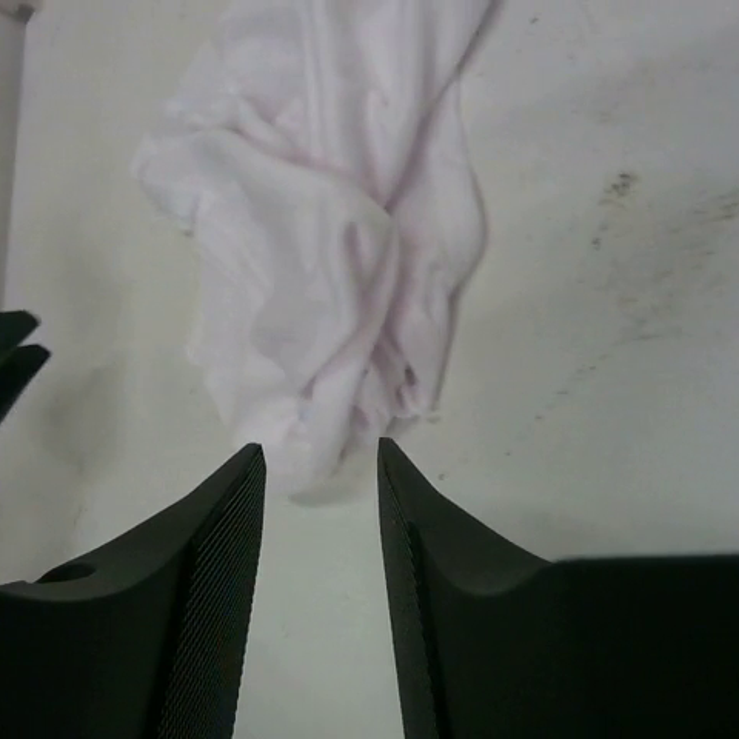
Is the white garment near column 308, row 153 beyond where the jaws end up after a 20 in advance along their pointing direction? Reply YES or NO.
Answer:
NO
